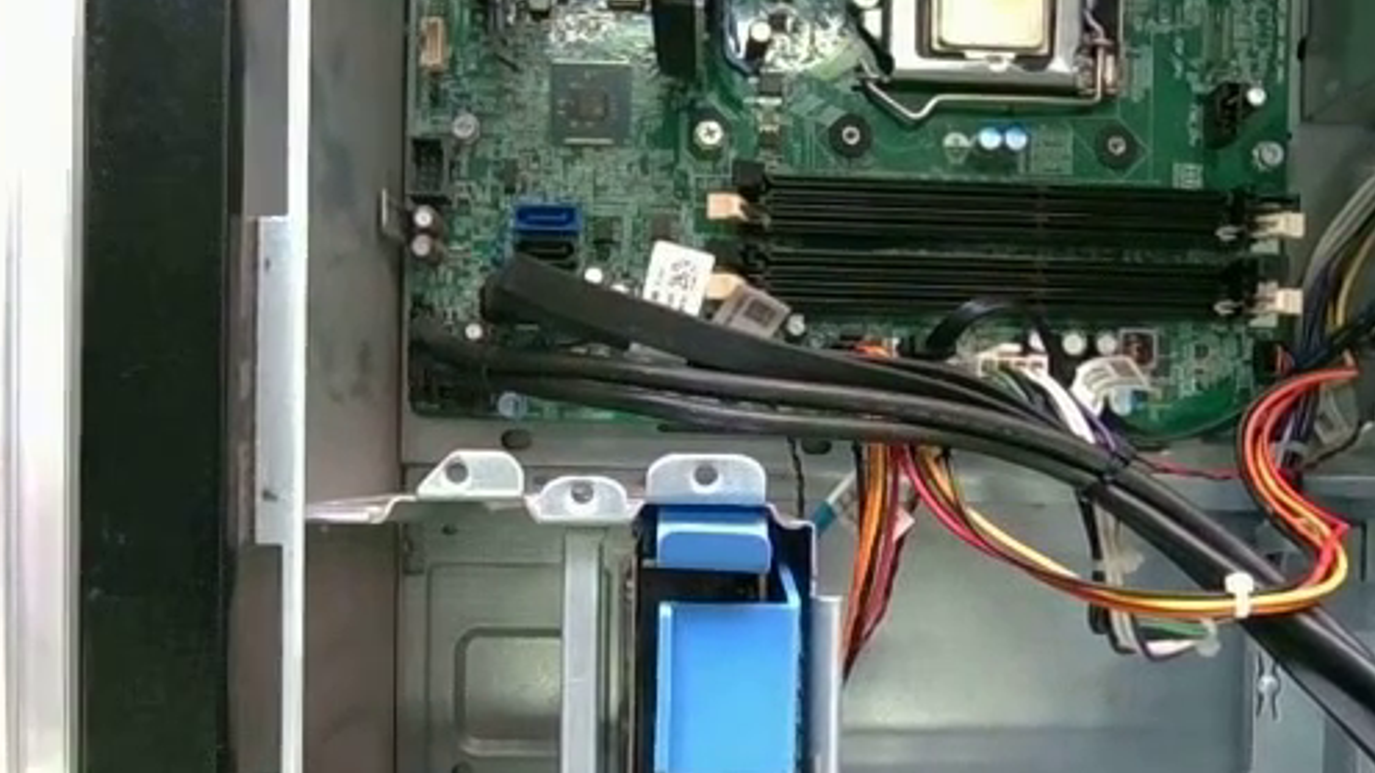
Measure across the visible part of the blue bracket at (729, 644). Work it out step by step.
Actual span: about 2.1 cm
Edges: (658, 644), (799, 644)
Apparent span = 799 - 658 = 141 px
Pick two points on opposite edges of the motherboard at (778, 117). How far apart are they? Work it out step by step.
Actual span: about 24.5 cm
Edges: (408, 114), (1287, 122)
Apparent span = sqrt((1287 - 408)^2 + (122 - 114)^2) = 879 px
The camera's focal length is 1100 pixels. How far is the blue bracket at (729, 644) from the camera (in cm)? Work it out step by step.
Distance = focal length * actual span / apparent span = 1100 * 2.1 / 141 = 16.4 cm
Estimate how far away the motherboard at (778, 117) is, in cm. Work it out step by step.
Distance = focal length * actual span / apparent span = 1100 * 24.5 / 879 = 30.7 cm
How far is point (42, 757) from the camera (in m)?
0.31
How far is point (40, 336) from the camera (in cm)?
30.9
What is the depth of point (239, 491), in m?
0.14
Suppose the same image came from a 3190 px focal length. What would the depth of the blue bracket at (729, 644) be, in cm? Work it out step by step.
Distance = focal length * actual span / apparent span = 3190 * 2.1 / 141 = 47.5 cm
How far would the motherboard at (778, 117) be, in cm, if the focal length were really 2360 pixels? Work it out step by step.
Distance = focal length * actual span / apparent span = 2360 * 24.5 / 879 = 65.8 cm
